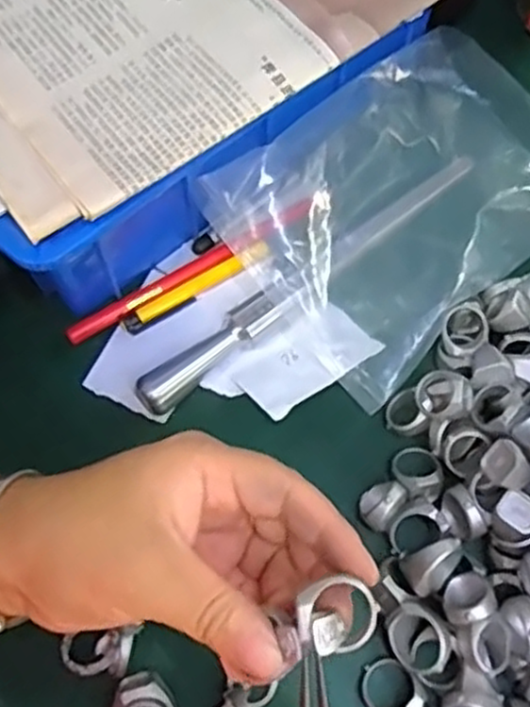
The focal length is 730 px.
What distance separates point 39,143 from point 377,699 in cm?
28.7

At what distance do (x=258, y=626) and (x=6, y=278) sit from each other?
0.242 m

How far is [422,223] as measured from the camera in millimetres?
404

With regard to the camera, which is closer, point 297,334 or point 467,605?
point 467,605

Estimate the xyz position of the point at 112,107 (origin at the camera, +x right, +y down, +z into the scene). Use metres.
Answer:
(-0.069, -0.111, 0.329)

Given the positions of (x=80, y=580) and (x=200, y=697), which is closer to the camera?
(x=80, y=580)

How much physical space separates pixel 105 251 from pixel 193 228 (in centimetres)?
5.1

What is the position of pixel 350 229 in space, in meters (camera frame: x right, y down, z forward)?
(0.047, -0.068, 0.397)

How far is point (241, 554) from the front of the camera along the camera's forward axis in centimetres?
28.4

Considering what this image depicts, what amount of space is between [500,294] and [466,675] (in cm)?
18.7

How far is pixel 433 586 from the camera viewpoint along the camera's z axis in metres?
0.331

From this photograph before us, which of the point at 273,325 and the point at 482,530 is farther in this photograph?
the point at 273,325

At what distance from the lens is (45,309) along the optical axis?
15.63 inches

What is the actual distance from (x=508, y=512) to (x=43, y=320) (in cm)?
25.5

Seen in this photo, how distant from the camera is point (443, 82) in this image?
40.0 cm

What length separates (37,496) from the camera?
0.848 ft

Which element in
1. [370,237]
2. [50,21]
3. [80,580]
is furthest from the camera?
[370,237]

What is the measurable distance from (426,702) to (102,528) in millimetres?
170

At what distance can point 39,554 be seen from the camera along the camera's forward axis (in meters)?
0.240

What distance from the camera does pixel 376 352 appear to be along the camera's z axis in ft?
1.240

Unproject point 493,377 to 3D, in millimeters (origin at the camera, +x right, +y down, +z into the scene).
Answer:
(113, 12, 355)

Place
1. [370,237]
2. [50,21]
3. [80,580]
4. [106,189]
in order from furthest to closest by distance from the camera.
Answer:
[370,237]
[50,21]
[106,189]
[80,580]

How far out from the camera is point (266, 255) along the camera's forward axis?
0.404 metres
